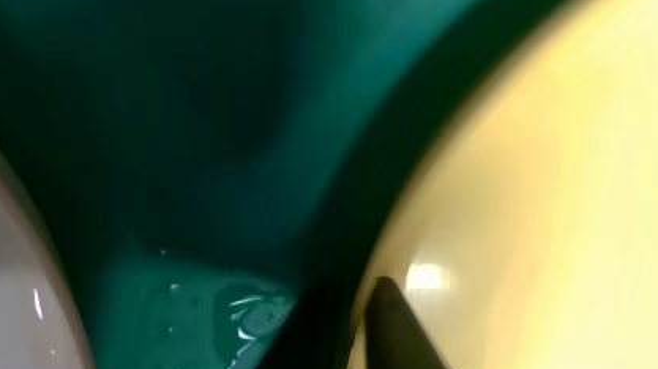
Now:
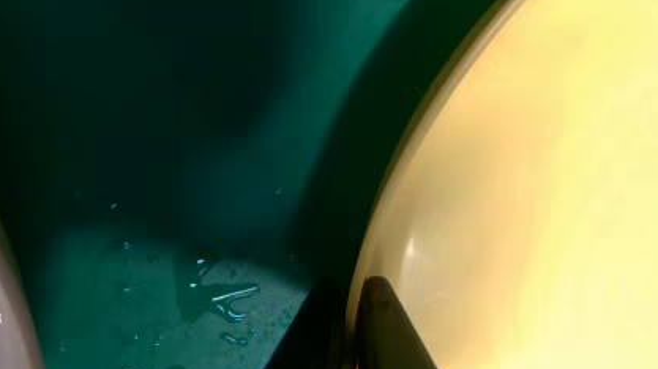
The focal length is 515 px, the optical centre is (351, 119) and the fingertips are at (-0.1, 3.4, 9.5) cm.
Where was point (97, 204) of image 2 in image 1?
[133, 228]
